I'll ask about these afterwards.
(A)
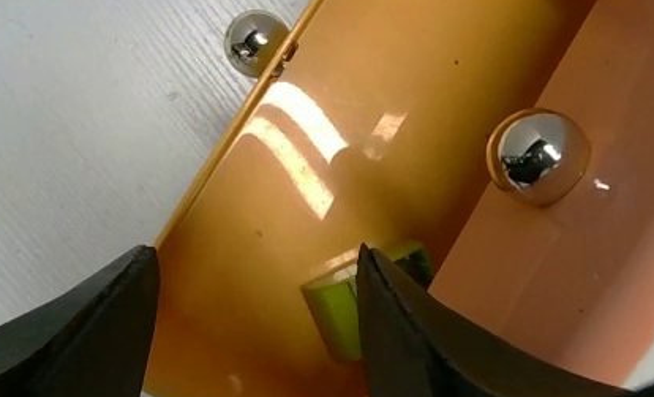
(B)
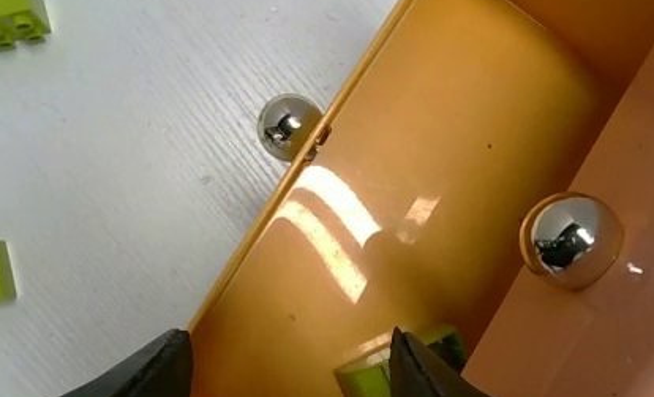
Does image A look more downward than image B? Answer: yes
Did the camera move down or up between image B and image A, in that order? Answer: down
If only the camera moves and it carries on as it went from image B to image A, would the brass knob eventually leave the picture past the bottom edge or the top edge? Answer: the top edge
